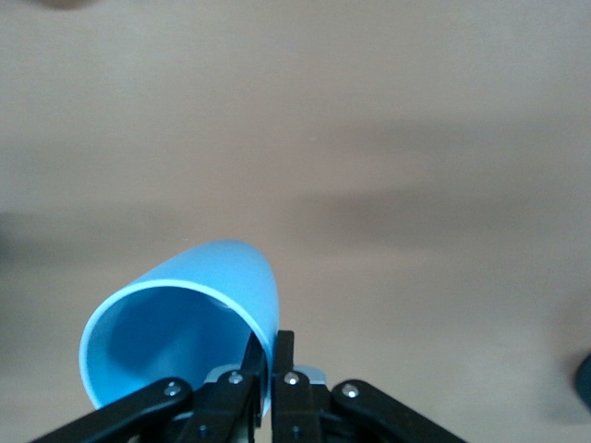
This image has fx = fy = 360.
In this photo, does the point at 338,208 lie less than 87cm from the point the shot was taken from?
yes

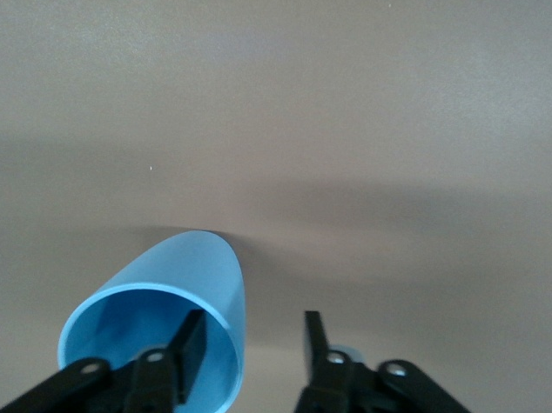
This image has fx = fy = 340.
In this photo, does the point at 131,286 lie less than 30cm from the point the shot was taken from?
yes

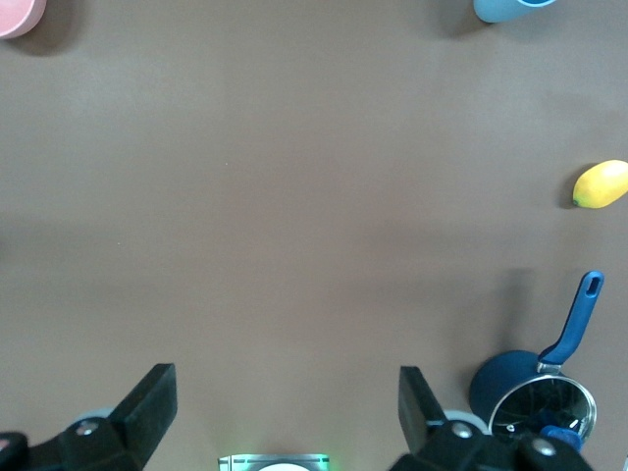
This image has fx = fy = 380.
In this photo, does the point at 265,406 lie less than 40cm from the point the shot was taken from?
no

